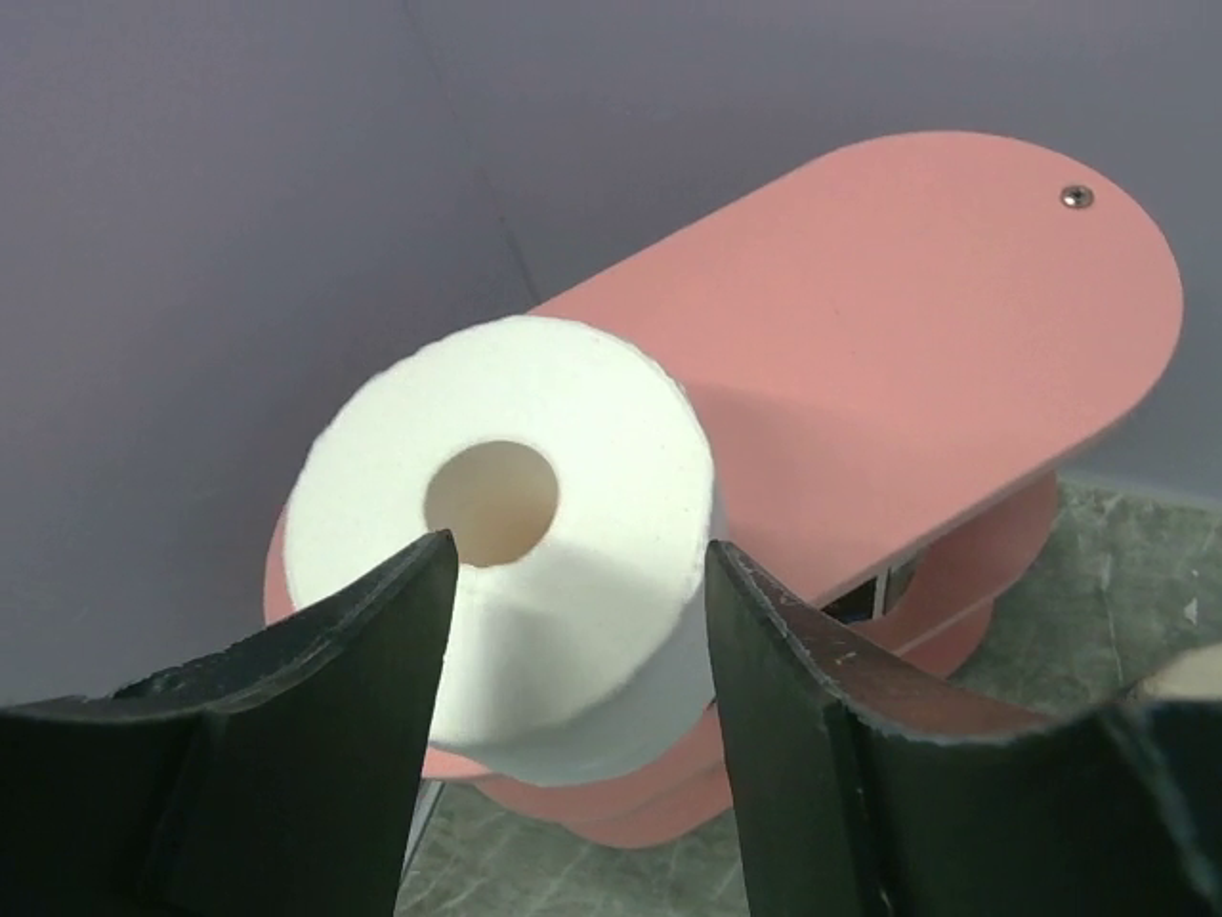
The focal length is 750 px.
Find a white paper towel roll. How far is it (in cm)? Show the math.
Pixel: (531, 438)
Edge pixels: (372, 381), (701, 710)
Span in the image = sqrt((701 - 372)^2 + (710 - 381)^2) = 465 px
Actual span: about 12.5 cm
Depth = focal length * actual span / span in the image = 750 * 12.5 / 465 = 20.2 cm
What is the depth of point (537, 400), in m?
0.193
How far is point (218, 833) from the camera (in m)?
0.062
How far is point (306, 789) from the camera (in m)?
0.078
